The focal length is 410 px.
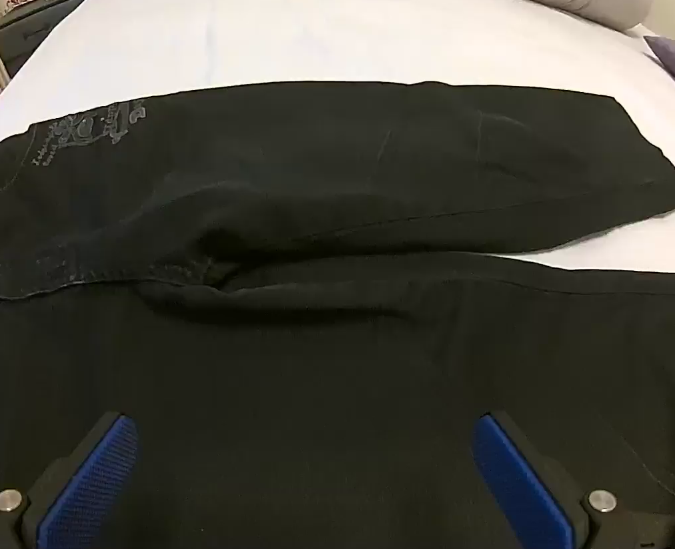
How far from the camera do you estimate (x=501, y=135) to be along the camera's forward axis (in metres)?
0.309

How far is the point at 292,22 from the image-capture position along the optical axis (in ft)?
1.639

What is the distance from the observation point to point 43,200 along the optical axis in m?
0.246

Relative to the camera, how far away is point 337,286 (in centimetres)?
20.1

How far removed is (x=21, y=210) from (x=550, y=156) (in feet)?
1.401

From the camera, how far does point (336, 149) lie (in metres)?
0.283

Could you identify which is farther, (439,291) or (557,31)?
(557,31)

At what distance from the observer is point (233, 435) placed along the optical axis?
0.159 meters

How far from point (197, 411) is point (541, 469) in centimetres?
14.0

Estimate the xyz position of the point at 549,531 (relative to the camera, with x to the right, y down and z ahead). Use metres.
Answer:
(0.047, 0.054, 0.065)

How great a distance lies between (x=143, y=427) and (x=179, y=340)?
1.81 inches

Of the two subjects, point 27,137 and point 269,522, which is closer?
point 269,522

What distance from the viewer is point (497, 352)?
189mm

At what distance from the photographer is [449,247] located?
22.8 cm

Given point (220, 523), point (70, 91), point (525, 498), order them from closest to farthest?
point (525, 498)
point (220, 523)
point (70, 91)

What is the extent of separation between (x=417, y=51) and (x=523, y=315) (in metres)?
0.366

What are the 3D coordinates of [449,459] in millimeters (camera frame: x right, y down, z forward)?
(50, 79, 158)

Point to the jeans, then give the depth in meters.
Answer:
(369, 333), 0.193 meters
